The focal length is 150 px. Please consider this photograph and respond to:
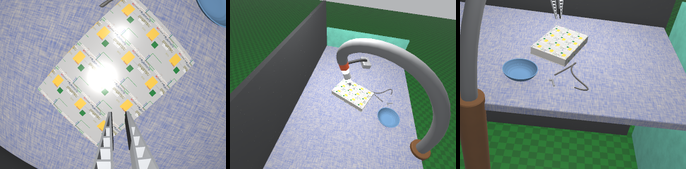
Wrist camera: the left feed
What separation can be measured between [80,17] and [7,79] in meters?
0.210

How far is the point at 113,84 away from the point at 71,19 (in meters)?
0.140

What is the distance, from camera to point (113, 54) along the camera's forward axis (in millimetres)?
214

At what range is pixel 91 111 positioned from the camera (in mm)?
233

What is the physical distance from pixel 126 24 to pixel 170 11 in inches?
3.80

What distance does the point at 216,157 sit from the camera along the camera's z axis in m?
0.280

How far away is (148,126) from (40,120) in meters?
0.224

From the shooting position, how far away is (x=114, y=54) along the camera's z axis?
8.44 inches

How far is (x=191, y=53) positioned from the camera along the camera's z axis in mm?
238

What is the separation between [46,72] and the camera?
0.257 m

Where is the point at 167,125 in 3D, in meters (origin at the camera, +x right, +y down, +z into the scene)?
(0.107, 0.080, 0.266)

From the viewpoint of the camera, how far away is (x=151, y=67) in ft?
0.707

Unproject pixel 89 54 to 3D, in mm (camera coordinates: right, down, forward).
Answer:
(-36, -45, 216)

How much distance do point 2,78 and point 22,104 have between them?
79mm

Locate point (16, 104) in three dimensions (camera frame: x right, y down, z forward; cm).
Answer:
(-21.5, 4.5, 27.4)

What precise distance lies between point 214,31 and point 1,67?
1.502 ft

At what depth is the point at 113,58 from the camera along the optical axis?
0.707ft

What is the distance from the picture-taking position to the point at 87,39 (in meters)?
0.212
